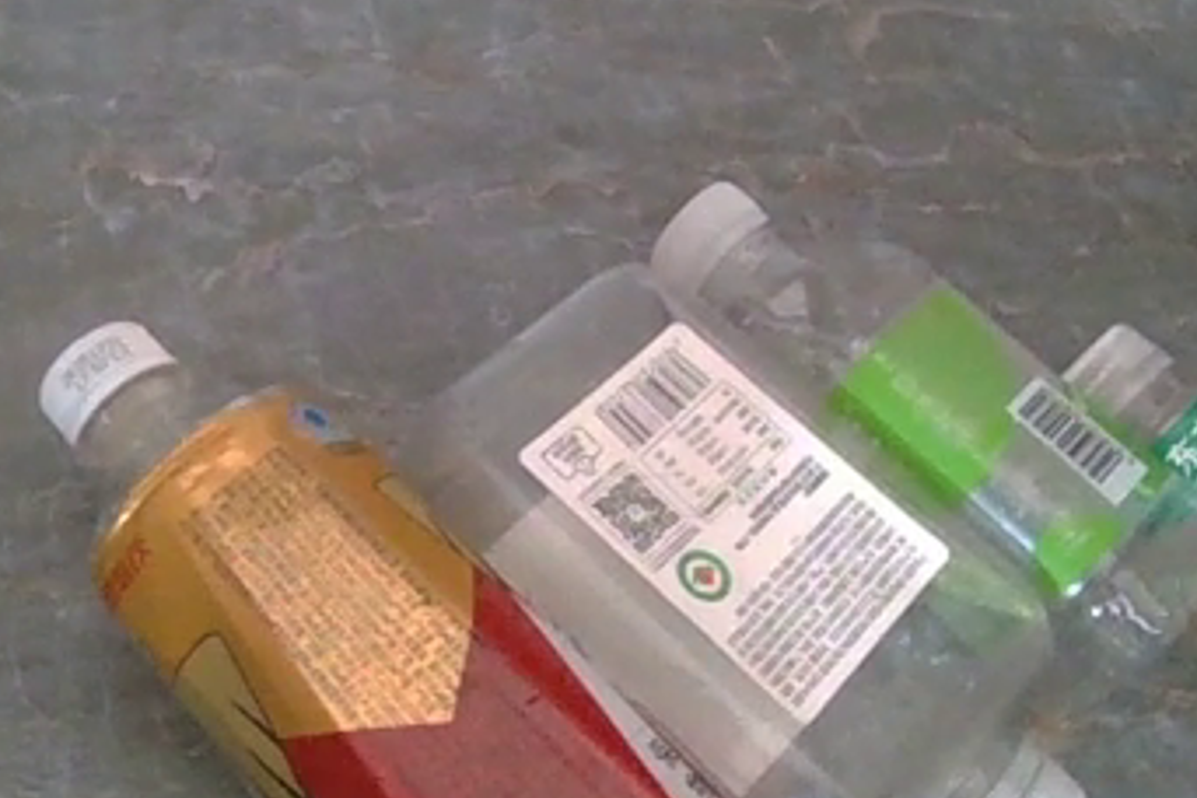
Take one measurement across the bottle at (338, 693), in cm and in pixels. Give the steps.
Actual size ~ 6.1 cm
Endpoints: (246, 781), (474, 564)
Size in pixels = sqrt((474 - 246)**2 + (781 - 564)**2) = 315 px
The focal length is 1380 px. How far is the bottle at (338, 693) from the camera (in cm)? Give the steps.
Depth = focal length * actual size / size in pixels = 1380 * 6.1 / 315 = 26.7 cm
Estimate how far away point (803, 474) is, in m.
0.318
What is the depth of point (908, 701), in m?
0.292
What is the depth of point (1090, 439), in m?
0.331
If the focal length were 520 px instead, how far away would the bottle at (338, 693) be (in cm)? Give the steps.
Depth = focal length * actual size / size in pixels = 520 * 6.1 / 315 = 10.1 cm
